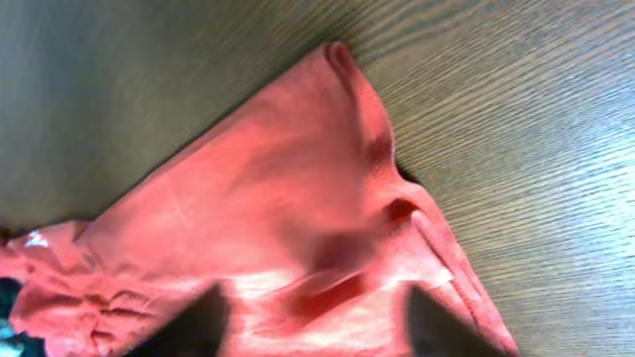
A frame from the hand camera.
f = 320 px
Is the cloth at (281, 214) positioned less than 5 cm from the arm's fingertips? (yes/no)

no

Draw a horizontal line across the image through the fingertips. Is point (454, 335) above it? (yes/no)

no

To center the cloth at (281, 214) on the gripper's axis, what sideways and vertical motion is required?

2.3 cm left, 3.9 cm down

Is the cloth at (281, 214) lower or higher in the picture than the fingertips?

higher

